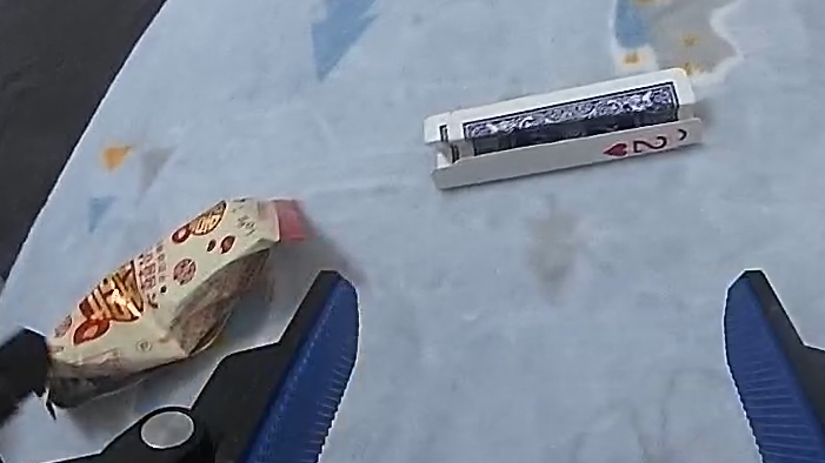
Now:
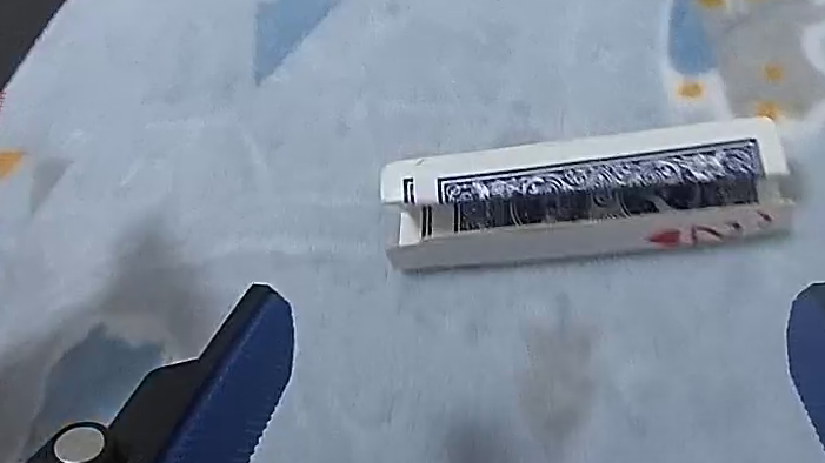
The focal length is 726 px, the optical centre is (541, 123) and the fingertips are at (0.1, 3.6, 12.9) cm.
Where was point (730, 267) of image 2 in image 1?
[662, 168]
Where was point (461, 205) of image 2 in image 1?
[479, 139]
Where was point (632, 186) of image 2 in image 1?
[591, 117]
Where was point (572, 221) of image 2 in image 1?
[555, 141]
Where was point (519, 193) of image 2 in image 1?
[517, 128]
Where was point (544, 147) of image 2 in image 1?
[533, 97]
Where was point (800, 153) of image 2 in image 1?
[708, 95]
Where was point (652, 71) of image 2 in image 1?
[605, 47]
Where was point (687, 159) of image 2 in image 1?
[627, 97]
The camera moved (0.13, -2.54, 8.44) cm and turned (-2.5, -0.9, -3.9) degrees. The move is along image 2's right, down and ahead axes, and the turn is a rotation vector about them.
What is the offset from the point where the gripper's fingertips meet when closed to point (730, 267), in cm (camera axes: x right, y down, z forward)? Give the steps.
Same point in image 1: (662, 168)
Lens distortion: small
Corrected for the turn = (662, 168) rotated by (2.5, 0.9, 3.9) degrees = (671, 145)
Parallax in y = 145 - 267 = -122 px
Pixels from centre = 145 - 123 = 22 px
Depth = (focal length · move down - pixels from centre · move ahead) / parallax = (726 · (-2.54) - 22 · 8.44) / (-122) = (-1844.04 - 185.68) / (-122) = -2029.72 / (-122) = 16.6 cm
Right of the camera ≈ 4.5 cm
Down from the camera ≈ 3.4 cm
Offset = (right, down, depth) - fingertips = (4.5, 3.4, 16.6) - (0.1, 3.6, 12.9) = (4.4, -0.2, 3.7) cm
Between the fingers? no
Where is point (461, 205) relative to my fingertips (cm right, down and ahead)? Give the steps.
Same point in image 1: (479, 139)
Lens distortion: small
Corrected for the turn = (479, 139) rotated by (2.5, 0.9, 3.9) degrees = (491, 103)
Parallax in y = 103 - 205 = -102 px
Pixels from centre = 103 - 123 = -20 px
Depth = (focal length · move down - pixels from centre · move ahead) / parallax = (726 · (-2.54) - (-20) · 8.44) / (-102) = (-1844.04 - (-168.8)) / (-102) = -1675.24 / (-102) = 16.4 cm
Right of the camera = (x - centre x) · depth / focal length = (461 - 541) · 16.4 / 726 = -1.8 cm
Down from the camera = (y - centre y) · depth / focal length = (205 - 123) · 16.4 / 726 = 1.9 cm
Offset = (right, down, depth) - fingertips = (-1.8, 1.9, 16.4) - (0.1, 3.6, 12.9) = (-1.9, -1.7, 3.5) cm
Between the fingers? no
